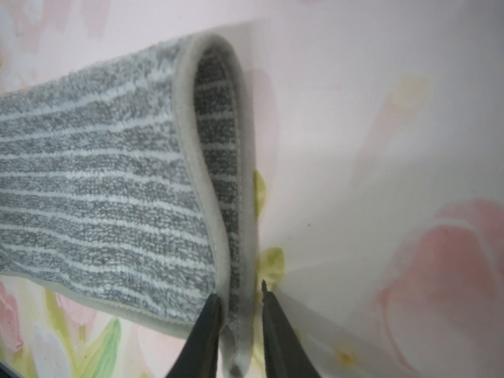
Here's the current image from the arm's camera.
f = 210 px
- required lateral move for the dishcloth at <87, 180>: left
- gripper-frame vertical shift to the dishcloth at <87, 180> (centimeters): up: 3.8
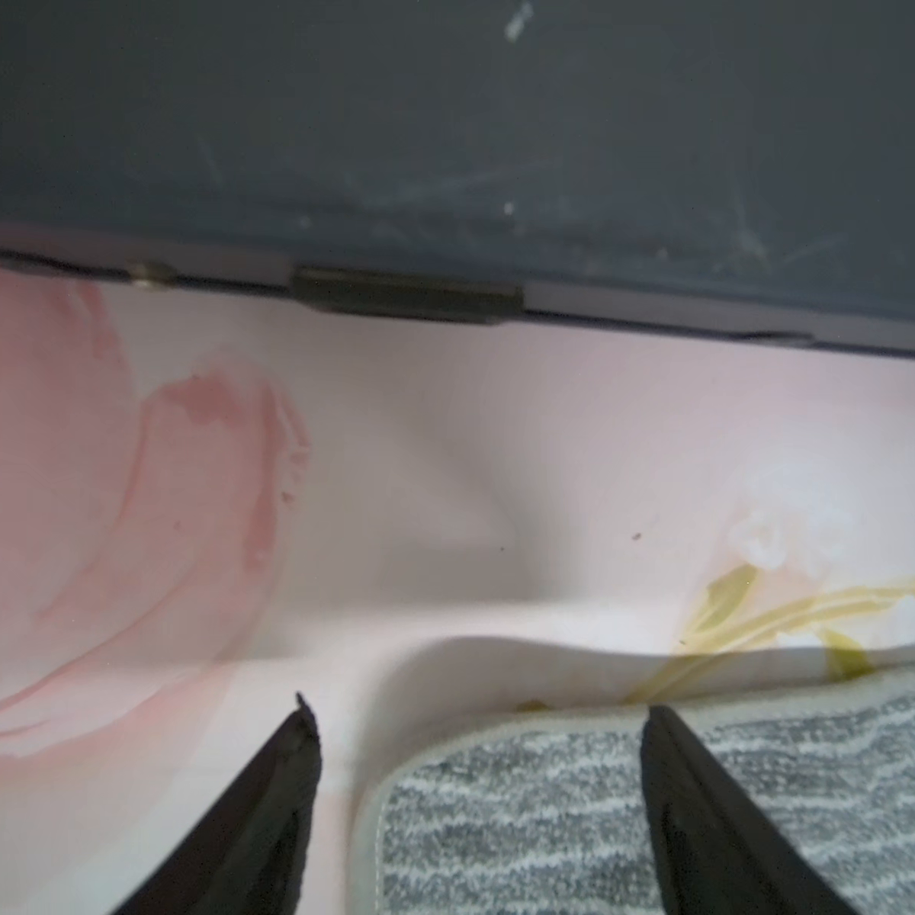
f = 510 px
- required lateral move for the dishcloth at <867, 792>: right
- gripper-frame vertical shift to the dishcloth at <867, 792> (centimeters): down: 5.7
